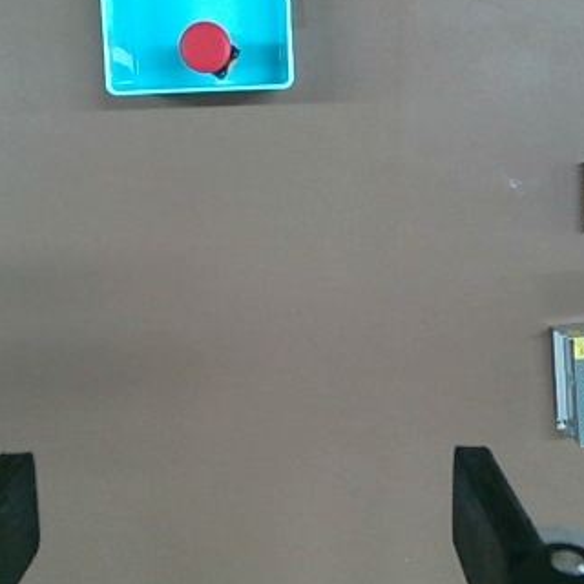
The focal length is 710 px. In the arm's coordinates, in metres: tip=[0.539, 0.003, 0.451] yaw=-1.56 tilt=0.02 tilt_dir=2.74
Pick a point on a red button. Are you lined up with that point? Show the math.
Red button: at (205, 46)
Where the gripper would land: (286, 215)
Gap right in the picture ≈ -0.057 m
Gap up in the picture ≈ 0.140 m
Picture right, in the arm's axes = (cos(yaw), sin(yaw)) = (cos(-1.56), sin(-1.56)) = (0.011, -1.000)
Picture up, in the arm's axes = (-sin(yaw), cos(yaw)) = (1.000, 0.011)
Move = gap right × picture right + gap up × picture up = -0.057 × (0.011, -1.000) + 0.140 × (1.000, 0.011) = (0.139, 0.059) m
Goal = tip + move = (0.539, 0.003) + (0.139, 0.059) = (0.678, 0.062) m
Distance to move = √(0.139² + 0.059²) = 0.151 m
Lined up (within 0.02 m)? 0.151 ≥ 0.02, so no
